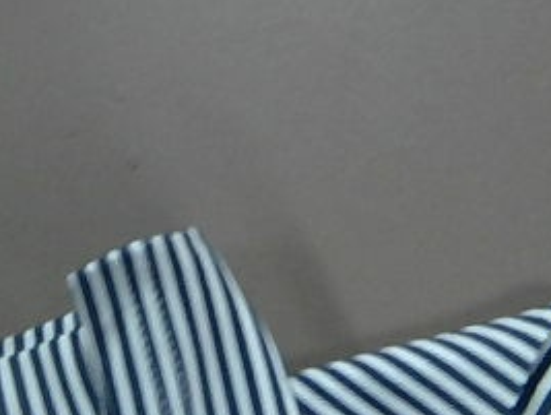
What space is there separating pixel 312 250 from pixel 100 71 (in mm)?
84

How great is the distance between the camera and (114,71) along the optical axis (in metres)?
0.287

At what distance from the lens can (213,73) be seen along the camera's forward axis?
287 mm

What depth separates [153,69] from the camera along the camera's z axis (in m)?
0.287

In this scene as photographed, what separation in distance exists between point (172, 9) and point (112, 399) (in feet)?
0.385

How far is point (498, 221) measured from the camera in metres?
0.282

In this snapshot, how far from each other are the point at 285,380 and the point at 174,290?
3.8cm

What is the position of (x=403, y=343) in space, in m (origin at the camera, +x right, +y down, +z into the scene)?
(0.035, 0.037, 0.277)

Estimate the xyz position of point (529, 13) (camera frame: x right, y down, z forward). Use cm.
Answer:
(7.6, -5.8, 29.0)

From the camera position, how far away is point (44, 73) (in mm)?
286

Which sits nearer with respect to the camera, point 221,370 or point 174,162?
point 221,370

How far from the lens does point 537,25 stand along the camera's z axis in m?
0.290

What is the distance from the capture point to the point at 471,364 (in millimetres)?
269

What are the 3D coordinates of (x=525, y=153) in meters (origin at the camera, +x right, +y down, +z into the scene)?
(0.072, -0.016, 0.285)

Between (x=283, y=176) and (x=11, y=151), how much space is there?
82 millimetres

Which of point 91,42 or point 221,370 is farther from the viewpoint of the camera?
point 91,42

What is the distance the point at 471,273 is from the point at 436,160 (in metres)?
0.034

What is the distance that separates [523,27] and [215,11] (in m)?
0.092

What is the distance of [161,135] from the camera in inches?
11.19

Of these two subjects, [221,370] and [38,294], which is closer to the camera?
[221,370]

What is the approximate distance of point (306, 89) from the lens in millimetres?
286
